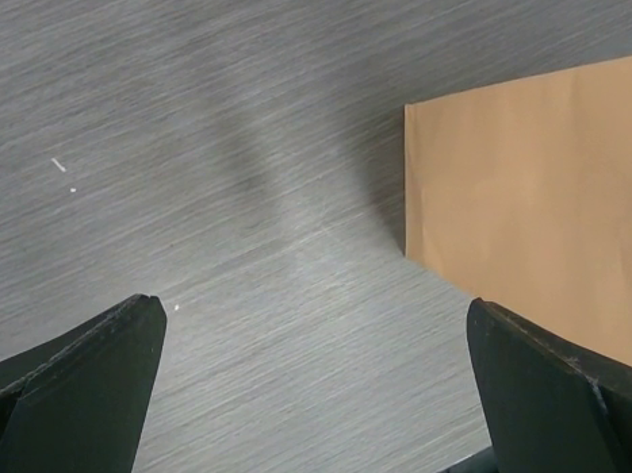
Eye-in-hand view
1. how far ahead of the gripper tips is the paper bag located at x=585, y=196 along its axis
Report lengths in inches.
About 2.1 inches
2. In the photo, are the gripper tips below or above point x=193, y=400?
Above
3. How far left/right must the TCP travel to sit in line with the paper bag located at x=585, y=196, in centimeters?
Right by 9.8 centimeters
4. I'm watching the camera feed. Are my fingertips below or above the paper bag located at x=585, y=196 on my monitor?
Below
